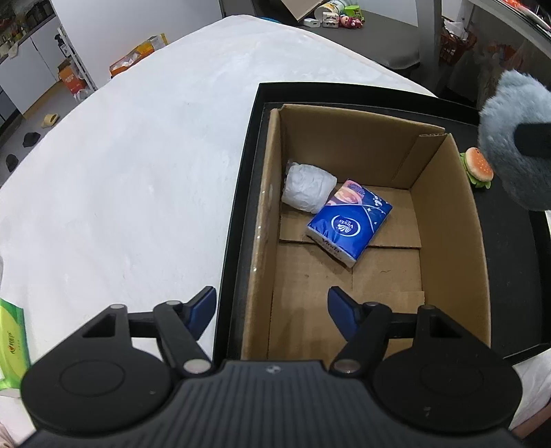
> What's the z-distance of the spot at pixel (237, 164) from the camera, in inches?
11.3 inches, roughly.
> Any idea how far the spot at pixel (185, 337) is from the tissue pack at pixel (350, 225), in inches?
About 6.6 inches apart.
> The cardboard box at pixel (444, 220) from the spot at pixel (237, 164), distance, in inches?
Roughly 8.8 inches.
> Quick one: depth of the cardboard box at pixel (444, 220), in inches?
Maybe 7.0 inches.
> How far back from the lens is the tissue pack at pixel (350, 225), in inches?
About 8.1 inches from the camera.
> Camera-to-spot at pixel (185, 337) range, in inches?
It's roughly 2.8 inches from the lens.
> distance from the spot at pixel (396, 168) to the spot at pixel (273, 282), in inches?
I'd say 6.2 inches.
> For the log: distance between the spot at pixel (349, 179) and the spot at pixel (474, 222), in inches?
5.2 inches or so.
